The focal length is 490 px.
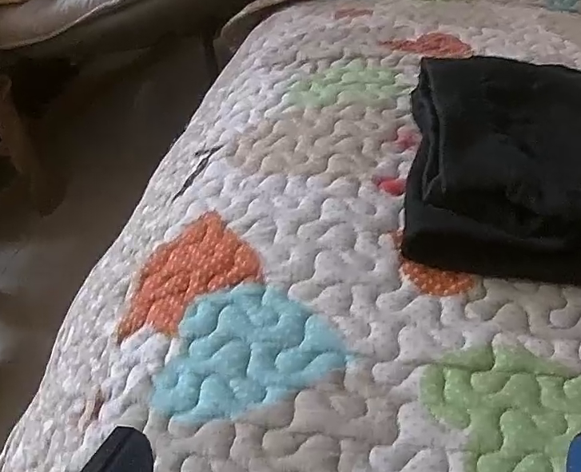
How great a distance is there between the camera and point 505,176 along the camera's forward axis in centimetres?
25.1

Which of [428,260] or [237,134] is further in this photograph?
[237,134]

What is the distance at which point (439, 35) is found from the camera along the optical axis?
18.65 inches

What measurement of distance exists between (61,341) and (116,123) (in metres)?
0.932

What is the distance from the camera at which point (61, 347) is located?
314mm

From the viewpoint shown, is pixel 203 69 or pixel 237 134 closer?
pixel 237 134

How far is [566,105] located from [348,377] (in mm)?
234

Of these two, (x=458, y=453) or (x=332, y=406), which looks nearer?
(x=458, y=453)

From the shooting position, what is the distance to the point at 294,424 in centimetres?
21.1

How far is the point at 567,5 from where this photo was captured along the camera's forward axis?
0.531m

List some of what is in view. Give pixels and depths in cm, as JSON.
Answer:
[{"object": "heart-patterned quilt", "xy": [348, 405], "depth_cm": 21.4}, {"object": "black pants", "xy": [548, 175], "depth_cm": 24.8}]

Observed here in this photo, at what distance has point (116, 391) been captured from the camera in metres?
0.243

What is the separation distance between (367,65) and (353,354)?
29.8 cm

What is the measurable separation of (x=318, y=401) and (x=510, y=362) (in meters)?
0.096

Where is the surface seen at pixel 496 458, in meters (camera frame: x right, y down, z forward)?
(0.087, 0.096, 0.183)

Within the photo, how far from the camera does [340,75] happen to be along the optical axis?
1.405 feet

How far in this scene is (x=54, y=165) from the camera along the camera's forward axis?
1059mm

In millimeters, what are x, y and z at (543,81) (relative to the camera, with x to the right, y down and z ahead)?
(174, -115, 303)
